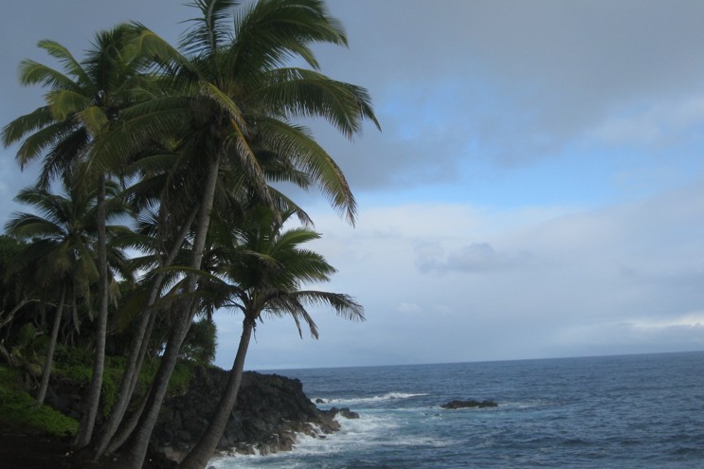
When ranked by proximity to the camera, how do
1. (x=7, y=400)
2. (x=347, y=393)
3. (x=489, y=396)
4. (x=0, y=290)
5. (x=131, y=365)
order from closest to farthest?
(x=131, y=365) < (x=7, y=400) < (x=0, y=290) < (x=489, y=396) < (x=347, y=393)

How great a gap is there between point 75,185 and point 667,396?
5044 cm

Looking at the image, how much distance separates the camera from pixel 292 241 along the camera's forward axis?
460 inches

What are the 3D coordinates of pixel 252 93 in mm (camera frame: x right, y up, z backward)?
(-1748, 2479, -11426)

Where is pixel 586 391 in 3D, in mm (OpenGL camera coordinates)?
(21367, -14351, -60637)

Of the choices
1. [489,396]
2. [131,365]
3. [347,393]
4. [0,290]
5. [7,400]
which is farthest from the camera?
[347,393]

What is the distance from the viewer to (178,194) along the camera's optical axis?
1242 cm

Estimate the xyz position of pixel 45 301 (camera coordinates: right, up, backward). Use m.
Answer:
(-12.31, -2.70, -26.26)

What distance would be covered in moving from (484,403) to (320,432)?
19758 mm

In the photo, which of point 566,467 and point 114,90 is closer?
point 114,90

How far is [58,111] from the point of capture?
1254cm

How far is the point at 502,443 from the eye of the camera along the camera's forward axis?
29685 mm

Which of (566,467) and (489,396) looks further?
(489,396)

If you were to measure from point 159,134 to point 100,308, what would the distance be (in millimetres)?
4832

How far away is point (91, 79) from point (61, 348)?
2095 centimetres

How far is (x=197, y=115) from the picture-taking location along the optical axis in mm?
11234

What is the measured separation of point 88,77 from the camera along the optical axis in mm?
14363

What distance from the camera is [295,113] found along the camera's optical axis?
11531mm

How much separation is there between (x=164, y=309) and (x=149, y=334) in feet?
14.4

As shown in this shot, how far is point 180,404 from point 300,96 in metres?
23.8

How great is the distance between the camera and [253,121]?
11.5 metres

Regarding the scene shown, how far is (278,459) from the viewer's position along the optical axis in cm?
2542

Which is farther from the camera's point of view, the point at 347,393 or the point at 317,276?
the point at 347,393
